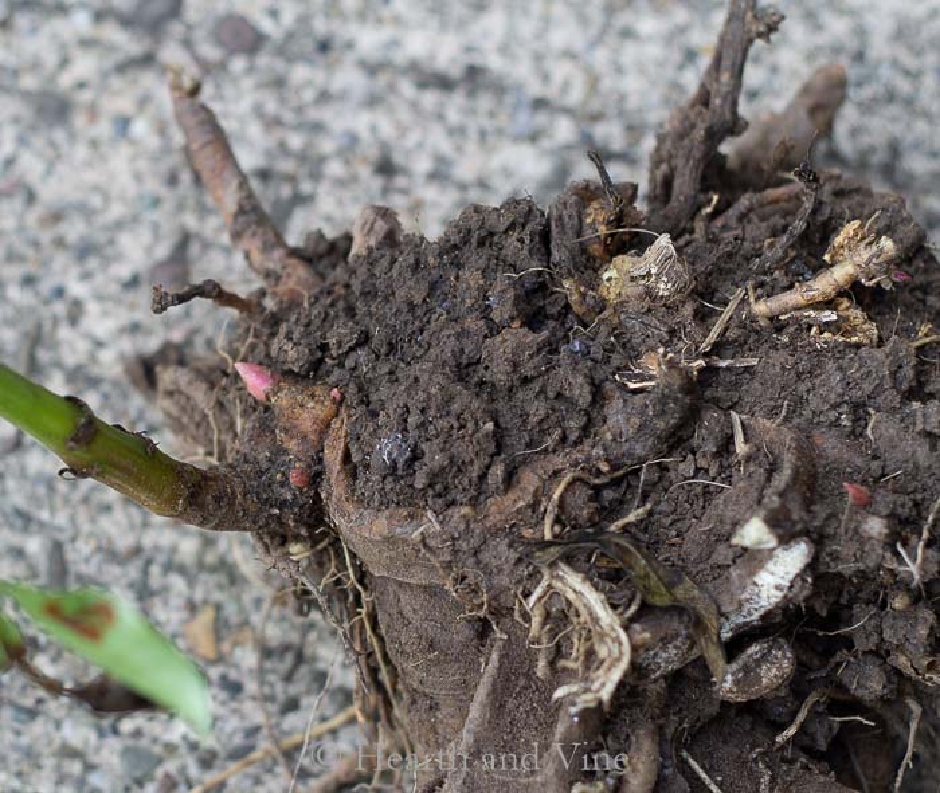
Give the depth of the dried leaf fragment at (654, 587) relative to the camera. Roughly is fine.
=> About 286 mm.
What distance separates point (889, 391) from the camera? Roughly is fine.
=> About 301 mm.
Tell me the distance from the viewpoint to point (164, 664). Roughly is fine.
=> About 317 mm.
What's the depth of point (62, 526) in this frame? Roughly is fine.
=> About 420 mm.
What's the camera depth reading for point (39, 503)? Roughly is fine.
=> About 422 mm.
Kindly provide the distance between the dried leaf fragment at (654, 587) and point (62, 526). Roughly is fine.
=> About 200 mm.
Checking: how far is point (164, 664) from point (889, 391)? Roughly is fine.
=> About 160 mm.
